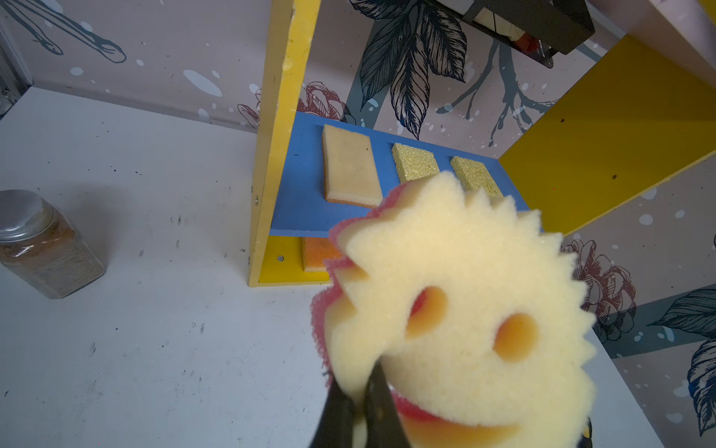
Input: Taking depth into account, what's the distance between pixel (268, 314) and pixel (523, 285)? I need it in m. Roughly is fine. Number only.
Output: 0.33
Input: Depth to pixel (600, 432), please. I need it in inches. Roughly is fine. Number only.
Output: 18
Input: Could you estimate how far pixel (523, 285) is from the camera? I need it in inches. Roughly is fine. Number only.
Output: 3
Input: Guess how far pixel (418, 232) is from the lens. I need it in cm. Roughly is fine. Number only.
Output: 8
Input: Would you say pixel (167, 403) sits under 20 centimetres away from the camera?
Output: nope
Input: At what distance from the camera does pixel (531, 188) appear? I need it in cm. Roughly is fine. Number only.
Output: 50
